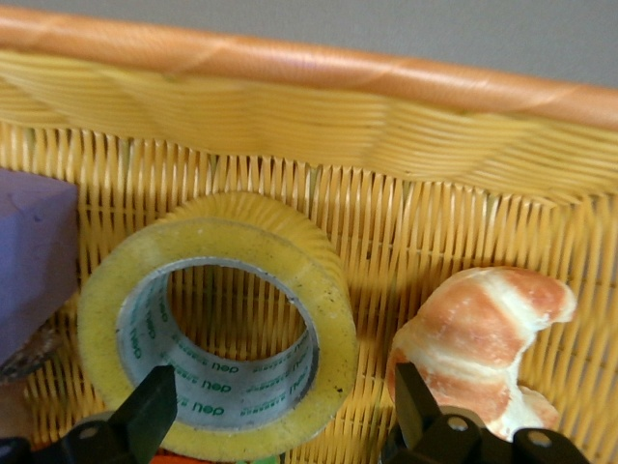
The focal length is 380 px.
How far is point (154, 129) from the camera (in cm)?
15.2
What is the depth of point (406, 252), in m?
0.18
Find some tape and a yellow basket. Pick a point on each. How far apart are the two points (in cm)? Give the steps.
Tape: at (252, 410), depth ≈ 17.3 cm
Yellow basket: at (435, 169), depth ≈ 15.5 cm
Difference across the image ≈ 13.4 cm
Depth difference = 17.3 - 15.5 = 1.8 cm
Distance = sqrt(difference across the image^2 + depth difference^2) = sqrt(13.4^2 + 1.8^2) = 13.5 cm
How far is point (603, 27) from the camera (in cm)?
16.0
